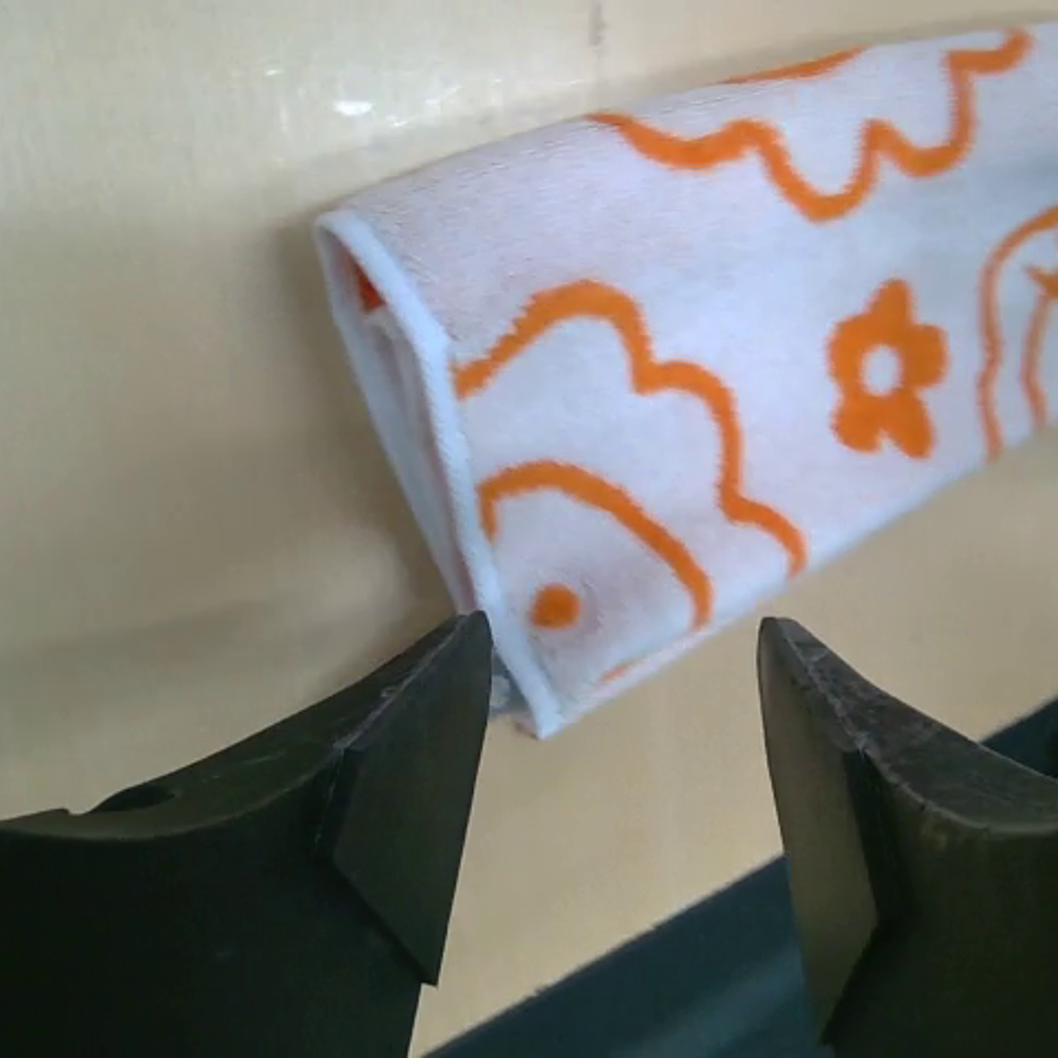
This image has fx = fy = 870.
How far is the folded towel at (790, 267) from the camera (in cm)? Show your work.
Real size ≈ 12.3 cm
Edge pixels: (715, 84), (894, 518)
Size in pixels = √((894 - 715)² + (518 - 84)²) = 469 px
Distance from the camera = focal length × real size / size in pixels = 870 × 12.3 / 469 = 22.8 cm
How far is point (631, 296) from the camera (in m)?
0.178
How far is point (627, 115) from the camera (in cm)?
17.9
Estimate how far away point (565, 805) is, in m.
0.234
